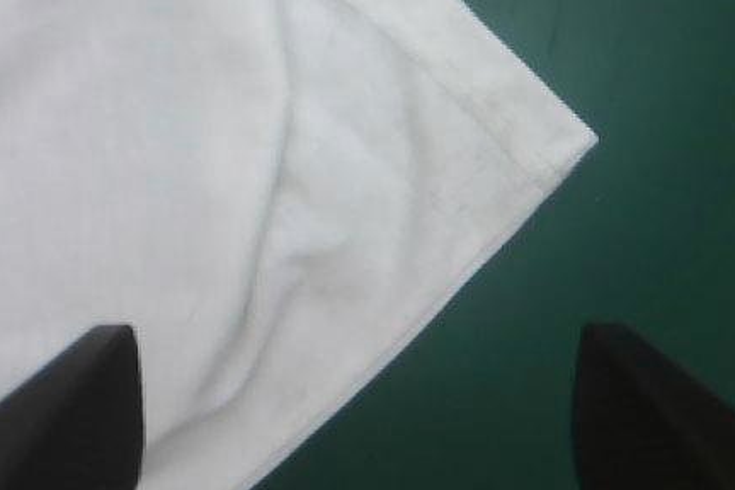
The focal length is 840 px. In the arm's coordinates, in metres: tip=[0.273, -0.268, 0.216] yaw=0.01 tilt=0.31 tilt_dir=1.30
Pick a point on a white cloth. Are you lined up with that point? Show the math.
White cloth: at (143, 84)
Spot straight below the gripper: (322, 237)
Error right in the image ~ -0.052 m
Error up in the image ~ 0.048 m
Image right, in the arm's axes = (cos(yaw), sin(yaw)) = (cos(0.01), sin(0.01)) = (1.000, 0.010)
Image up, in the arm's axes = (-sin(yaw), cos(yaw)) = (-0.010, 1.000)
Move = error right * image right + error up * image up = -0.052 * (1.000, 0.010) + 0.048 * (-0.010, 1.000) = (-0.052, 0.047) m
Goal = tip + move = (0.273, -0.268) + (-0.052, 0.047) = (0.221, -0.221) m
Length of the move = sqrt((-0.052)**2 + 0.047**2) = 0.070 m
Lined up (within 0.02 m)? 0.070 >= 0.02, so no
